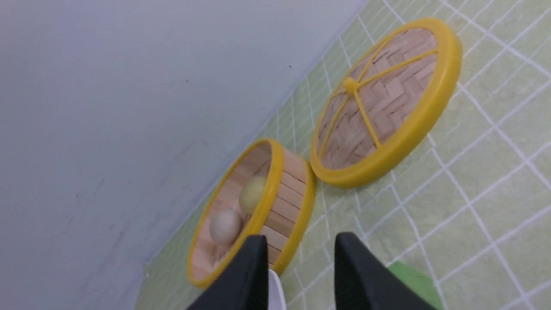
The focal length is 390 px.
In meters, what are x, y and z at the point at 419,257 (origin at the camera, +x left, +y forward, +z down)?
(-0.105, 0.305, 0.074)

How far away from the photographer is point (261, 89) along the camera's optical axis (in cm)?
82.6

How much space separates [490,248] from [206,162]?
0.756 metres

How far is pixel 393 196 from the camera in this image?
1.169 ft

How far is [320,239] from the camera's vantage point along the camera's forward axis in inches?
17.31

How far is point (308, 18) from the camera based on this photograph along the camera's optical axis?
73.1 cm

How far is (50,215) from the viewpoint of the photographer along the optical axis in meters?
1.008

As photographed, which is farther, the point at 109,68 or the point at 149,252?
the point at 149,252

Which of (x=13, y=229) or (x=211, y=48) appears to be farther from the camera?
(x=13, y=229)

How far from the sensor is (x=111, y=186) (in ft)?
3.188

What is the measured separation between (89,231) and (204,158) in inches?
15.94

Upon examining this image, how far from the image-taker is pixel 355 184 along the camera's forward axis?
0.426 m

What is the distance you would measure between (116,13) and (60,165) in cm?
41.0

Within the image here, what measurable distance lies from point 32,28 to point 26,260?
689 millimetres

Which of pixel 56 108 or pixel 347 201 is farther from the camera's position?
pixel 56 108

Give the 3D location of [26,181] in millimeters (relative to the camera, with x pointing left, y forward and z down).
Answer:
(616, 940, 47)

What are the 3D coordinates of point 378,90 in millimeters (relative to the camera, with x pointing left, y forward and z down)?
(-104, 431, -80)

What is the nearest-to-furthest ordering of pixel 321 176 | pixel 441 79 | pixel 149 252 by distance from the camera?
1. pixel 441 79
2. pixel 321 176
3. pixel 149 252

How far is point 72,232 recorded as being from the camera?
1.048 meters

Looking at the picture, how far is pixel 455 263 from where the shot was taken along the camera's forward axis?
0.904ft

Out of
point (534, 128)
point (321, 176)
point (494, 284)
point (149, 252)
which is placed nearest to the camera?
point (494, 284)

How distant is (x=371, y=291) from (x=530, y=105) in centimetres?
26.8

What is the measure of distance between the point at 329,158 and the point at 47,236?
0.916 m
